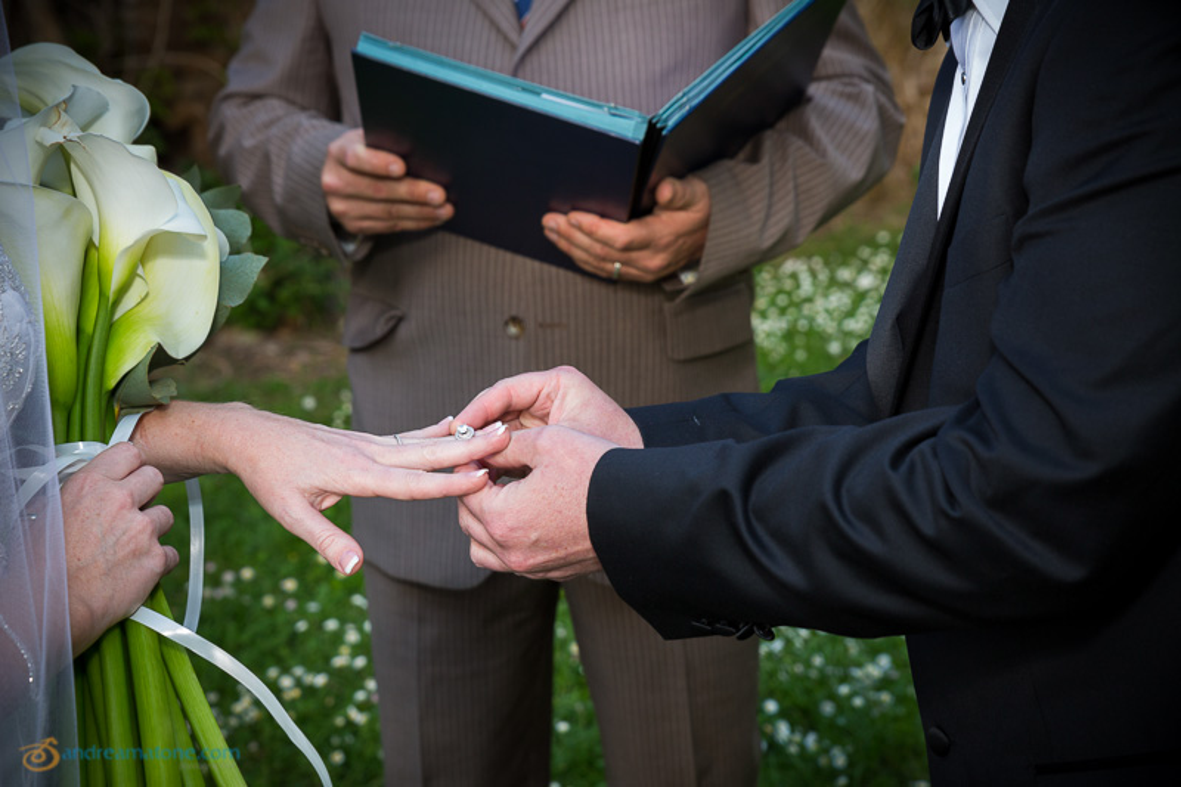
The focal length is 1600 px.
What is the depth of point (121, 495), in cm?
87.9
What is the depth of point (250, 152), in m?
1.326
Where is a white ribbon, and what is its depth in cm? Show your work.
Location: (236, 675)
Opposite edges: (140, 607), (331, 780)
Size in the image = √((331 - 140)² + (780 - 607)²) = 258 px
True size ≈ 14.4 cm
Depth = focal length · true size / size in the image = 1600 · 14.4 / 258 = 89.3 cm
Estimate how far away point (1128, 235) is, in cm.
77.8
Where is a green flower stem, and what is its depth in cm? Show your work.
Location: (84, 337)
Opposite edges: (74, 442), (93, 244)
Size in the image = √((93 - 74)² + (442 - 244)²) = 199 px
True size ≈ 11.2 cm
Depth = focal length · true size / size in the image = 1600 · 11.2 / 199 = 90.1 cm
